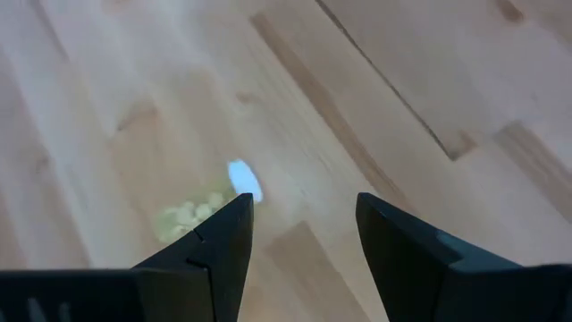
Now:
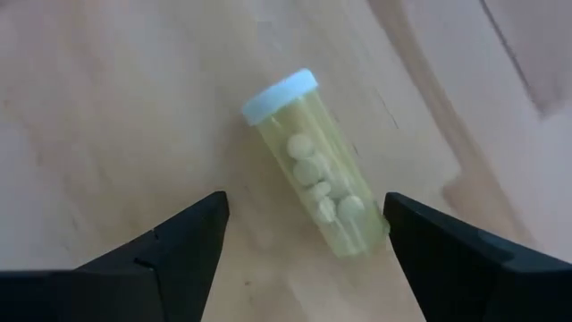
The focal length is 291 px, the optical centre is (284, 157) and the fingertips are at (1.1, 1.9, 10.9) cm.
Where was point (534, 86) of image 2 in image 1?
[444, 140]
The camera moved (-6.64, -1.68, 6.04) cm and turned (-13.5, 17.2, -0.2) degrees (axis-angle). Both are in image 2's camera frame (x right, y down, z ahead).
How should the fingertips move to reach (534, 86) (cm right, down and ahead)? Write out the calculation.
Same point in image 1: (444, 140)
Lens distortion: small
Corrected for the turn = (444, 140) rotated by (13.5, -17.2, 0.2) degrees = (348, 75)
Parallax in x = 348 - 534 = -186 px
Pixels from centre = 348 - 284 = 64 px
Depth = (focal length · move right - pixels from centre · move ahead) / parallax = (291 · (-6.64) - 64 · 6.04) / (-186) = (-1932.24 - 386.56) / (-186) = -2318.8 / (-186) = 12.5 cm
Right of the camera ≈ 10.9 cm
Down from the camera ≈ -3.1 cm
Offset = (right, down, depth) - fingertips = (10.9, -3.1, 12.5) - (1.1, 1.9, 10.9) = (9.8, -5.0, 1.6) cm
Between the fingers? no
